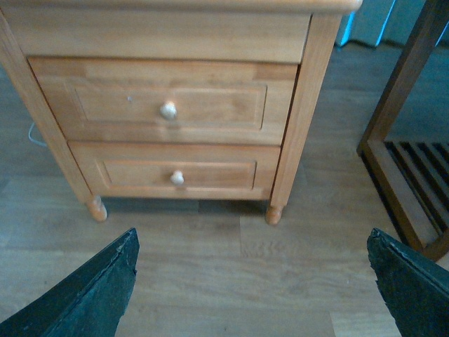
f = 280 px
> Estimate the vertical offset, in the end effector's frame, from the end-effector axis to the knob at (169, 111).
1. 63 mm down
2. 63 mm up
1.
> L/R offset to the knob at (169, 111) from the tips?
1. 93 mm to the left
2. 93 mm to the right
1.
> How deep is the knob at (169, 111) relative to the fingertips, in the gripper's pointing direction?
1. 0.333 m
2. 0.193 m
1.
